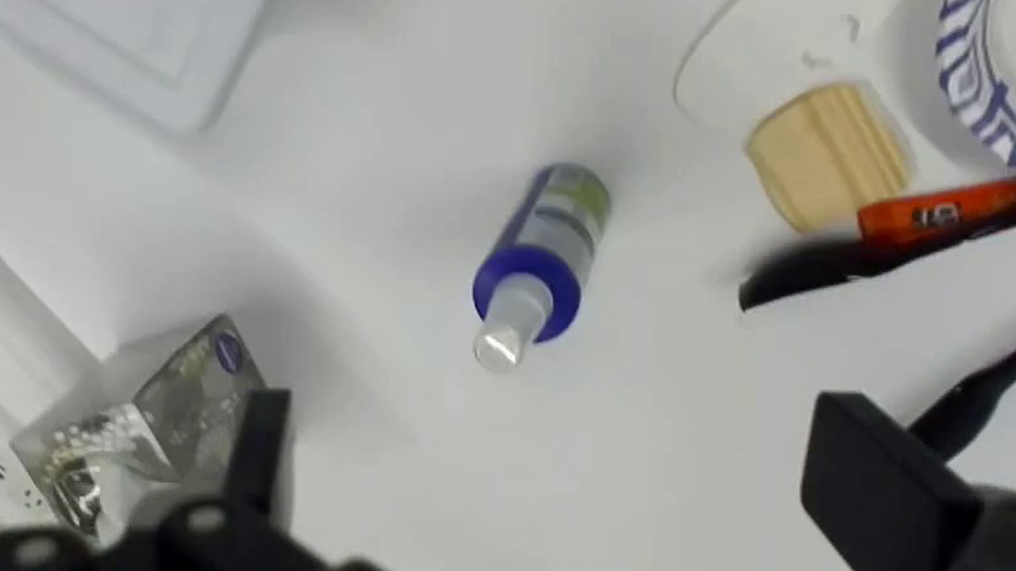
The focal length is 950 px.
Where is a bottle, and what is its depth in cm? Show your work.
Location: (545, 247)
Endpoints: (496, 243), (582, 295)
Size in pixels = sqrt((582 - 496)**2 + (295 - 243)**2) = 100 px
Actual size ~ 4.7 cm
Distance = focal length * actual size / size in pixels = 950 * 4.7 / 100 = 44.6 cm
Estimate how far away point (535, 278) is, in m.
0.445
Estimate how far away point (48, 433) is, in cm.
58.9
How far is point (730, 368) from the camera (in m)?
0.583
